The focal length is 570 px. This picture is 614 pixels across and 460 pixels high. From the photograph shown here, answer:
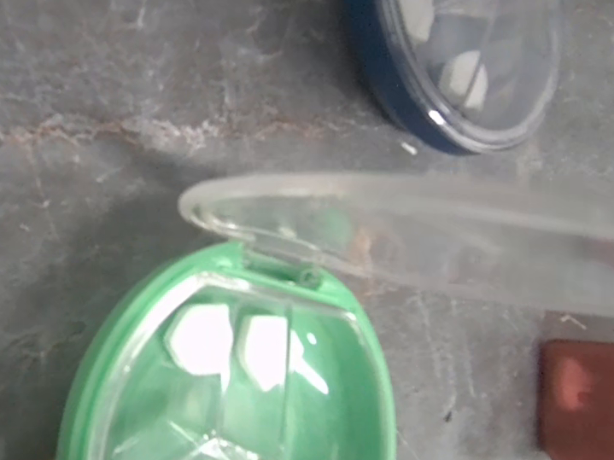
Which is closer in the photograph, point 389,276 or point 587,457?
point 389,276

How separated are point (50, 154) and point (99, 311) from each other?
3.0 centimetres

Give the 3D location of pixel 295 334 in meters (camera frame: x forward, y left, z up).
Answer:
(0.122, 0.004, -0.020)

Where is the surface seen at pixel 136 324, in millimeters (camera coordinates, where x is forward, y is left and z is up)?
(93, 28, -15)

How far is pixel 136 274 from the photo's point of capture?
0.11m

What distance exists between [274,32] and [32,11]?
0.06 metres

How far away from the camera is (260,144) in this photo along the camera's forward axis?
0.13m

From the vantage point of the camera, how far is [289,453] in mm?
123

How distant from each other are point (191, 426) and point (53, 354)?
3.0 centimetres

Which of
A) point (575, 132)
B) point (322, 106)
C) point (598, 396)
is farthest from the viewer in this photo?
point (575, 132)

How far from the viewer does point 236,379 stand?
11.5cm

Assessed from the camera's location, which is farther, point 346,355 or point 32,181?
point 346,355

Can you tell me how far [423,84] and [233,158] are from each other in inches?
1.88

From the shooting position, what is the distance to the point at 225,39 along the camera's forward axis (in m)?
0.13

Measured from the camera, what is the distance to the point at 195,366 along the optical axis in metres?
0.11

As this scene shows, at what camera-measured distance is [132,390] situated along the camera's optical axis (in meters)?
0.10

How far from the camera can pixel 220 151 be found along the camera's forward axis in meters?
0.12

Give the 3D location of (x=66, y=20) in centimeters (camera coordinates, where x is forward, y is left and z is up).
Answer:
(10.0, 4.4, 3.7)

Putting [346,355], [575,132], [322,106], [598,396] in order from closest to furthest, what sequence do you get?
[346,355] < [322,106] < [598,396] < [575,132]

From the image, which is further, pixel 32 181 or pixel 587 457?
pixel 587 457

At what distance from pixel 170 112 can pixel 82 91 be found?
20 mm

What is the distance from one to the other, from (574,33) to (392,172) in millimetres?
106

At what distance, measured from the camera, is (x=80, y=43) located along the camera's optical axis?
0.10 m
